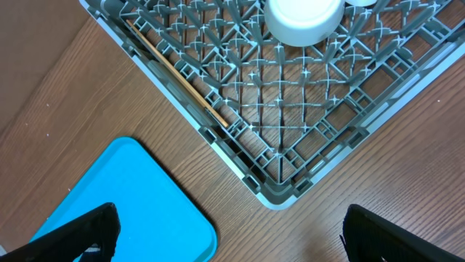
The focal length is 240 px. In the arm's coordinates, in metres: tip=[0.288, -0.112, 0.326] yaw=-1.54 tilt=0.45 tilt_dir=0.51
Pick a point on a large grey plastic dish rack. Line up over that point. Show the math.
Large grey plastic dish rack: pixel (280, 170)
Spot straight below the gripper: (271, 145)
Error right in the picture ≈ 0.015 m
Error up in the picture ≈ -0.041 m
Picture right, in the arm's axes = (cos(yaw), sin(yaw)) = (cos(-1.54), sin(-1.54)) = (0.031, -1.000)
Picture up, in the arm's axes = (-sin(yaw), cos(yaw)) = (1.000, 0.031)
Move = error right · picture right + error up · picture up = 0.015 · (0.031, -1.000) + (-0.041) · (1.000, 0.031) = (-0.041, -0.016) m
New position = tip + move = (0.288, -0.112) + (-0.041, -0.016) = (0.247, -0.128) m
Length of the move = √((-0.041)² + (-0.016)²) = 0.044 m
Lined up to begin with (within 0.02 m)? 0.044 ≥ 0.02, so no
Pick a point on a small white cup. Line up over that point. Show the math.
Small white cup: pixel (301, 20)
Spot straight below the gripper: (271, 145)
Error right in the picture ≈ 0.041 m
Error up in the picture ≈ 0.176 m
Picture right, in the arm's axes = (cos(yaw), sin(yaw)) = (cos(-1.54), sin(-1.54)) = (0.031, -1.000)
Picture up, in the arm's axes = (-sin(yaw), cos(yaw)) = (1.000, 0.031)
Move = error right · picture right + error up · picture up = 0.041 · (0.031, -1.000) + 0.176 · (1.000, 0.031) = (0.177, -0.036) m
New position = tip + move = (0.288, -0.112) + (0.177, -0.036) = (0.465, -0.148) m
Length of the move = √(0.177² + (-0.036)²) = 0.181 m
Lined up to begin with (within 0.02 m)? 0.181 ≥ 0.02, so no
